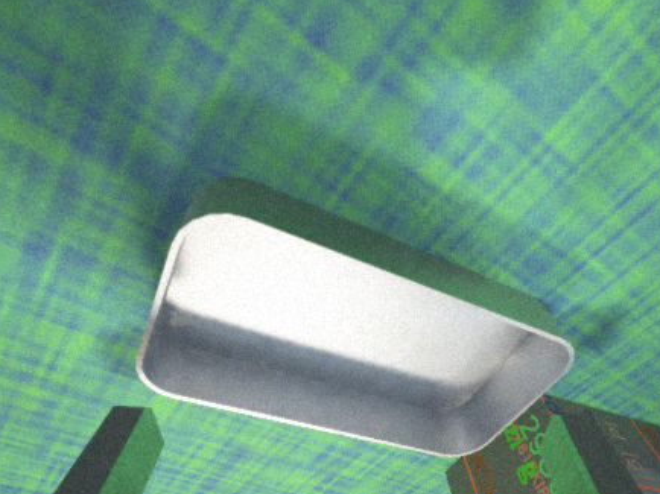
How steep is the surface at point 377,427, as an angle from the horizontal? 90 deg
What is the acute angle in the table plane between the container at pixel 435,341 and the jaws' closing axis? 27 deg
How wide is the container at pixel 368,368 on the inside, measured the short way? 67 mm
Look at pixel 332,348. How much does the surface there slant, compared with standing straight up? 90 deg
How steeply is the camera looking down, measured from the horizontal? 59 deg
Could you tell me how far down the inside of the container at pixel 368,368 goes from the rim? 22 mm
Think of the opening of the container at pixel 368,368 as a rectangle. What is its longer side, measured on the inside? 131 mm
